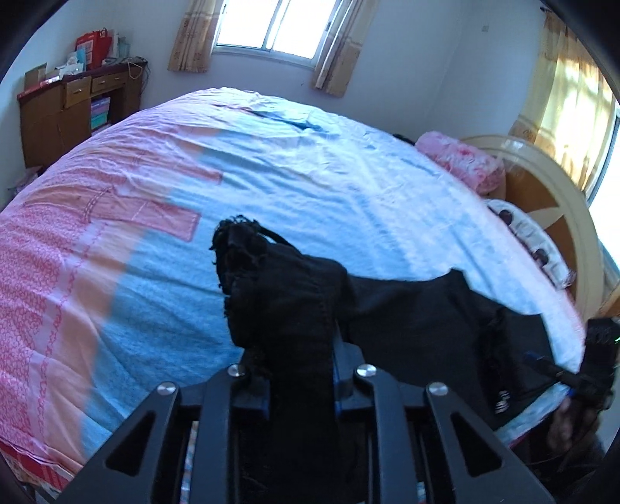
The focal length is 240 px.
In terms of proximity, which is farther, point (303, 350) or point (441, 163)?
point (441, 163)

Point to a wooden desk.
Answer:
[69, 108]

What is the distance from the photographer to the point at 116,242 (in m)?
0.17

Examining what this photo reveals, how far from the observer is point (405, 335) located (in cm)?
19.8

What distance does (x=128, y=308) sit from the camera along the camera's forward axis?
5.64 inches

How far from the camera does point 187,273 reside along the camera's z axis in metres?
0.18

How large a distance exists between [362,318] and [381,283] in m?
0.06

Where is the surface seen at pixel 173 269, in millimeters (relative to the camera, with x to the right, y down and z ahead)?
(-110, 4, 181)

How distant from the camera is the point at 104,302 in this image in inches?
5.32

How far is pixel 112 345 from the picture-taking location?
123 millimetres

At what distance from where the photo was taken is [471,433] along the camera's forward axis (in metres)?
0.04

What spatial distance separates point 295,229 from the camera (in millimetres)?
275

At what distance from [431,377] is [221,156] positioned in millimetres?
406

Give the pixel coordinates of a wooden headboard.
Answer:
(558, 216)

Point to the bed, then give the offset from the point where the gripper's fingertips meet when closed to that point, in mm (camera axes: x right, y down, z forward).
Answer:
[310,174], offset (13, -194, 267)

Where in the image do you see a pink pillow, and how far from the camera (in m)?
(460, 163), 1.055 m

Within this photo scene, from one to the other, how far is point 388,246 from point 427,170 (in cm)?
74.9

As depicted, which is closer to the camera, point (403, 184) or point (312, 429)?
point (312, 429)

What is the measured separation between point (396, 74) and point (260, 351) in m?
2.57

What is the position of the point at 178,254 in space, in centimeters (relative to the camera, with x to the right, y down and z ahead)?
(-11.2, -0.9, 19.2)

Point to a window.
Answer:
[279,27]
